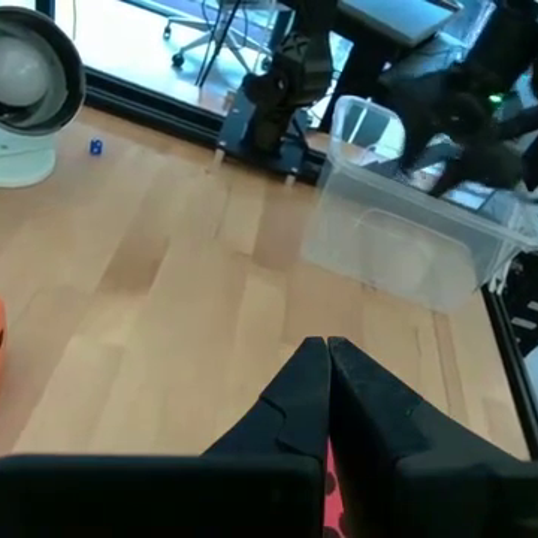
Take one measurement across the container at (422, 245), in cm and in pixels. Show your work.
Physical span ≈ 23.1 cm
Opposite edges: (322, 174), (516, 254)
Span in pixels = √((516 − 322)² + (254 − 174)²) = 210 px
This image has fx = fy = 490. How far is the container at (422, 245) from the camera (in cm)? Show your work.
Depth = focal length × physical span ÷ span in pixels = 490 × 23.1 ÷ 210 = 53.9 cm
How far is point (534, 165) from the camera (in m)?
0.496
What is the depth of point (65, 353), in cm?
40.4
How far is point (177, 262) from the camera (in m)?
0.523
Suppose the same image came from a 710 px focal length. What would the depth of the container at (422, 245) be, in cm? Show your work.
Depth = focal length × physical span ÷ span in pixels = 710 × 23.1 ÷ 210 = 78.1 cm
